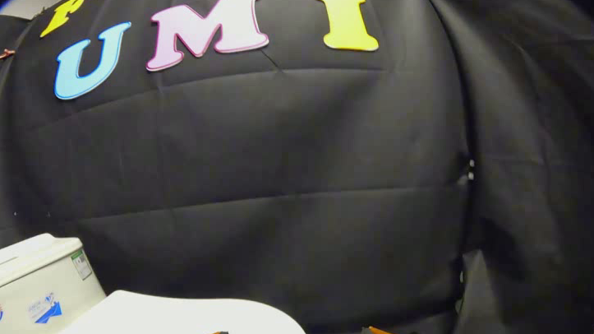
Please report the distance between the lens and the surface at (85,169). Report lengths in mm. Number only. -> 622
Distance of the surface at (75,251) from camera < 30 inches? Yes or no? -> yes
